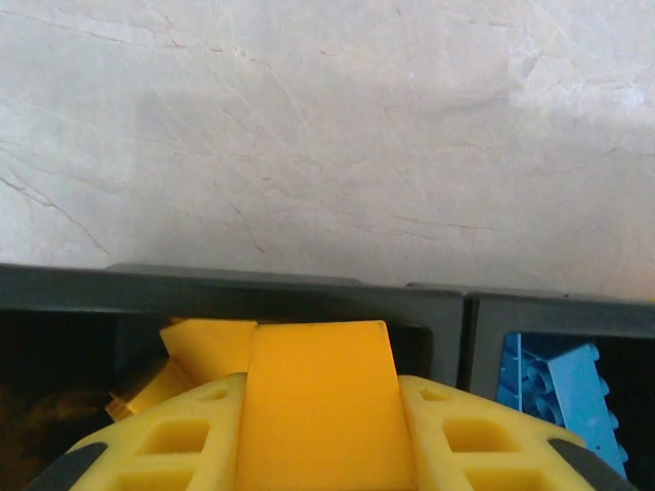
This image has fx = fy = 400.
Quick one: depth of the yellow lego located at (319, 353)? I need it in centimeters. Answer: Around 9 centimetres.
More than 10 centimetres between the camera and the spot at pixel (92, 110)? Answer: yes
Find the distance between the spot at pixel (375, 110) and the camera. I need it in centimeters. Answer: Looks like 17 centimetres.
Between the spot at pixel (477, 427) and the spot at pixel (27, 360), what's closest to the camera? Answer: The spot at pixel (477, 427) is in front.
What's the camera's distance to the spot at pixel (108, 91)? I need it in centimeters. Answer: I'd say 16 centimetres.
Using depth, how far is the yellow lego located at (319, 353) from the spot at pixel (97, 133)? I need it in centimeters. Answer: Looks like 13 centimetres.
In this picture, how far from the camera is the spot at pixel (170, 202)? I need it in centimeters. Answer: About 17 centimetres from the camera.
